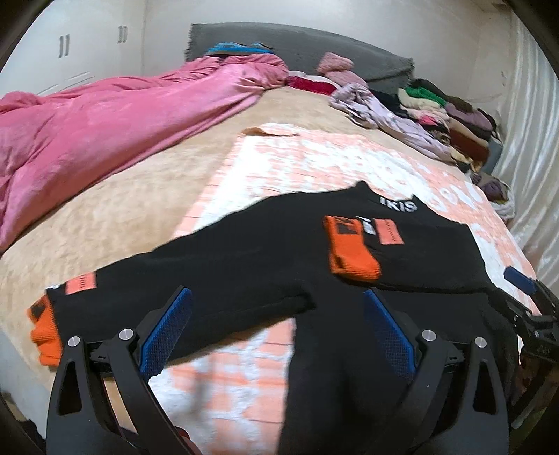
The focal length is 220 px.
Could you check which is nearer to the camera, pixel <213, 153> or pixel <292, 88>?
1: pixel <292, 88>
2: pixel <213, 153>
2
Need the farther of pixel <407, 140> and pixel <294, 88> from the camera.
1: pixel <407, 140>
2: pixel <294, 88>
2
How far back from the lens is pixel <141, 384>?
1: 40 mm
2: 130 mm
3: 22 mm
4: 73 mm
1
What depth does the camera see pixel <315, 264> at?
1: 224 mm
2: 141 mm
1
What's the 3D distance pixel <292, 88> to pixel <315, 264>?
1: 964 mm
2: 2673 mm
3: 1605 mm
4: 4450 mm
3
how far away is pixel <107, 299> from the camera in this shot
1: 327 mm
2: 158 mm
2
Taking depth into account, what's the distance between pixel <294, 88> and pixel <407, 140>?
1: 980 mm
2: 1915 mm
1
